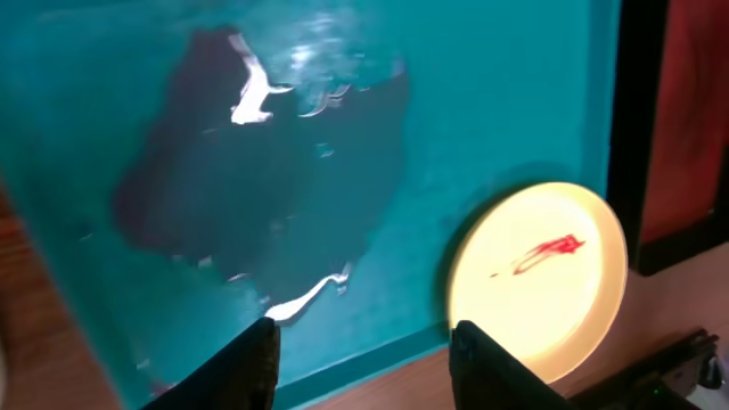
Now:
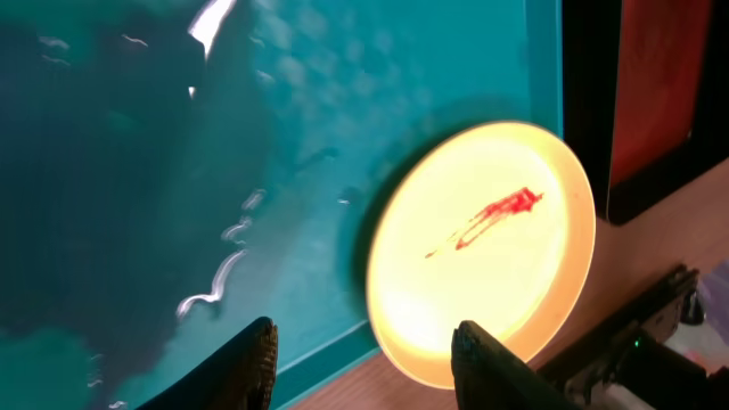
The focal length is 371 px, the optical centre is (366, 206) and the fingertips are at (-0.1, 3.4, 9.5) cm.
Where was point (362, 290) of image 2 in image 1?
[442, 294]
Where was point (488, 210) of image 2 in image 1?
[541, 247]
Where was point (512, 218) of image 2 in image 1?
[558, 256]
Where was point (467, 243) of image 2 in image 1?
[522, 271]
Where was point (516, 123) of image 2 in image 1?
[569, 184]
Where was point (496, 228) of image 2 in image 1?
[545, 263]
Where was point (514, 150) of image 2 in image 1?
[566, 204]
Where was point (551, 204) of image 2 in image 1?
[590, 251]
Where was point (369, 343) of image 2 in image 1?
[440, 338]
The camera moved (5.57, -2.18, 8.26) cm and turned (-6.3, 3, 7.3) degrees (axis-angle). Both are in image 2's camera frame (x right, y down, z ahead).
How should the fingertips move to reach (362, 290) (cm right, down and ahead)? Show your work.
Match in image 1: (442, 294)
Lens distortion: small
Without the rotation = (442, 294) rotated by (6.3, -3, -7.3) degrees = (428, 243)
Disparity in x = 428 - 362 = 66 px
Pixels from centre = 428 - 366 = 62 px
Depth = (focal length · move right - pixels from centre · move ahead) / disparity = (371 · 5.57 - 62 · 8.26) / 66 = (2066.47 - 512.12) / 66 = 1554.35 / 66 = 23.6 cm
Right of the camera = (x - centre x) · depth / focal length = (362 - 366) · 23.6 / 371 = -0.3 cm
Down from the camera = (y - centre y) · depth / focal length = (290 - 206) · 23.6 / 371 = 5.3 cm
From the fingertips = (right, down, depth) - fingertips = (-0.3, 5.3, 23.6) - (-0.1, 3.4, 9.5) = (-0.2, 1.9, 14.1) cm
Is that point where the fingertips would close? no
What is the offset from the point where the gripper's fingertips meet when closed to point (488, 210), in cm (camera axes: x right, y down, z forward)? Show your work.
Match in image 1: (541, 247)
Lens distortion: small
Without the rotation = (541, 247) rotated by (6.3, -3, -7.3) degrees = (518, 185)
Disparity in x = 518 - 488 = 30 px
Pixels from centre = 518 - 366 = 152 px
Depth = (focal length · move right - pixels from centre · move ahead) / disparity = (371 · 5.57 - 152 · 8.26) / 30 = (2066.47 - 1255.52) / 30 = 810.95 / 30 = 27.0 cm
Right of the camera = (x - centre x) · depth / focal length = (488 - 366) · 27.0 / 371 = 8.9 cm
Down from the camera = (y - centre y) · depth / focal length = (210 - 206) · 27.0 / 371 = 0.3 cm
From the fingertips = (right, down, depth) - fingertips = (8.9, 0.3, 27.0) - (-0.1, 3.4, 9.5) = (9.0, -3.1, 17.5) cm
Is that point where the fingertips would close? no
